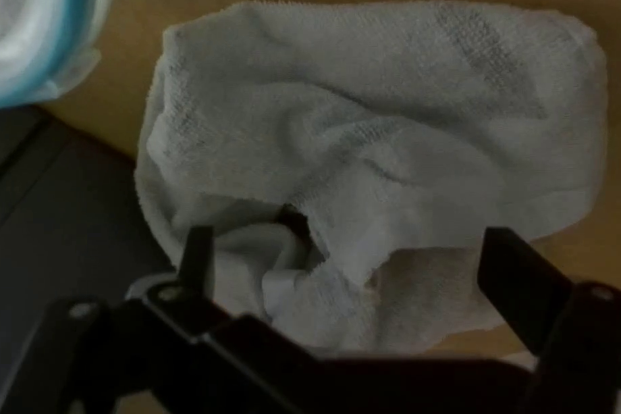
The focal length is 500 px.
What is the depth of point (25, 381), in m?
0.09
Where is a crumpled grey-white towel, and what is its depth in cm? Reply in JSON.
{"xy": [370, 118], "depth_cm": 18.0}
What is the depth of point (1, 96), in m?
0.15
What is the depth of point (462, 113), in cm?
17.8
